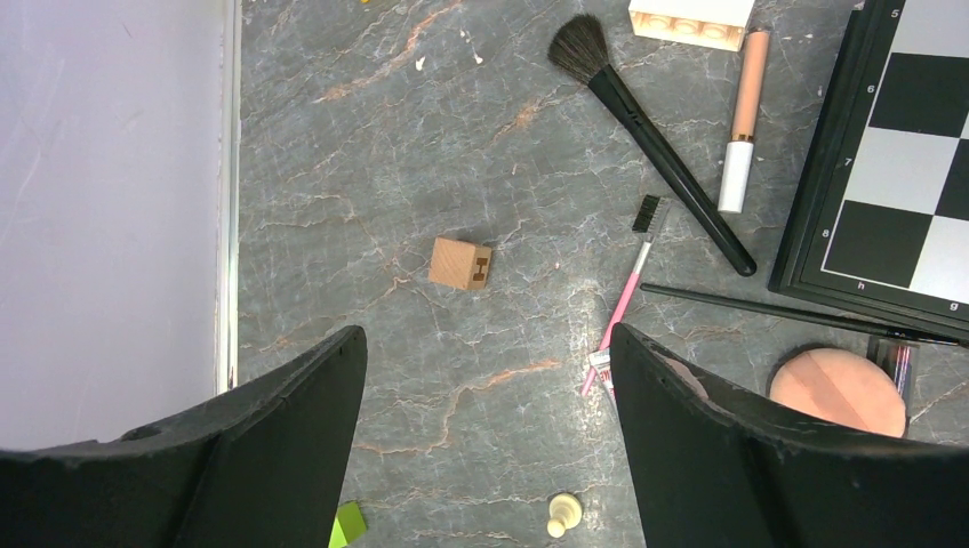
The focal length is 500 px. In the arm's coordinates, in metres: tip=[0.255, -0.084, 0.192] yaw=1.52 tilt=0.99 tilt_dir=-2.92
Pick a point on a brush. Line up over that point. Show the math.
Brush: at (576, 48)
Going straight down, the gripper lands at: (593, 319)
Error right in the image ≈ -0.004 m
Error up in the image ≈ 0.169 m
Image right, in the arm's axes = (cos(yaw), sin(yaw)) = (cos(1.52), sin(1.52)) = (0.051, 0.999)
Image up, in the arm's axes = (-sin(yaw), cos(yaw)) = (-0.999, 0.051)
Move = error right × image right + error up × image up = -0.004 × (0.051, 0.999) + 0.169 × (-0.999, 0.051) = (-0.169, 0.005) m
Target = tip + move = (0.255, -0.084) + (-0.169, 0.005) = (0.086, -0.079) m
Length of the move = √((-0.169)² + 0.005²) = 0.169 m
Already lined up (within 0.02 m)? 0.169 ≥ 0.02, so no
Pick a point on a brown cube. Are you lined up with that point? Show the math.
Brown cube: at (458, 259)
Going straight down, the gripper lands at: (593, 319)
Error right in the image ≈ -0.081 m
Error up in the image ≈ 0.039 m
Image right, in the arm's axes = (cos(yaw), sin(yaw)) = (cos(1.52), sin(1.52)) = (0.051, 0.999)
Image up, in the arm's axes = (-sin(yaw), cos(yaw)) = (-0.999, 0.051)
Move = error right × image right + error up × image up = -0.081 × (0.051, 0.999) + 0.039 × (-0.999, 0.051) = (-0.043, -0.079) m
Target = tip + move = (0.255, -0.084) + (-0.043, -0.079) = (0.212, -0.163) m
Length of the move = √((-0.043)² + (-0.079)²) = 0.090 m
Lined up (within 0.02 m)? 0.090 ≥ 0.02, so no
